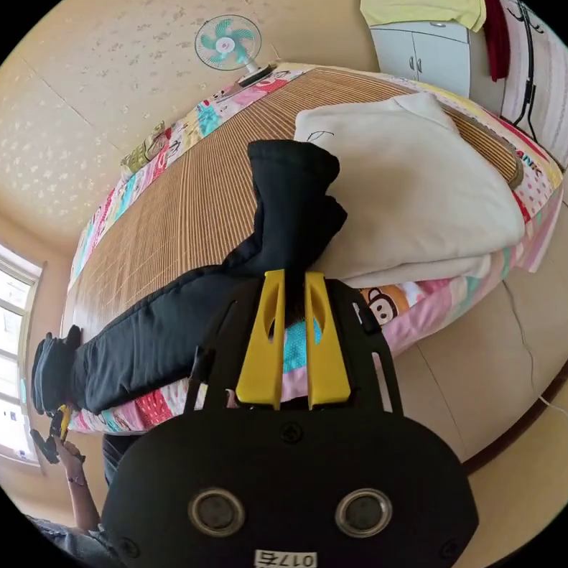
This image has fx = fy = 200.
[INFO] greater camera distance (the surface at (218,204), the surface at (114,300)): the surface at (114,300)
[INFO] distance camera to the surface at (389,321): 22 centimeters
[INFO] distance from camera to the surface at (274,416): 5 centimeters
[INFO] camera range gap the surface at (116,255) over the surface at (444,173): 54 centimeters
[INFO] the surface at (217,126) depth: 71 centimeters
